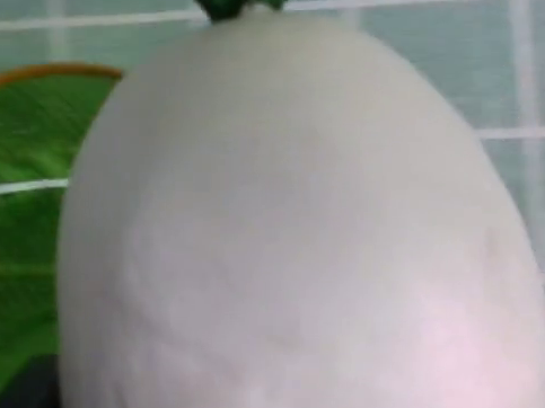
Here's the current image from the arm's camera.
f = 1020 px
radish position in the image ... (302, 282)
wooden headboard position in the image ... not in view
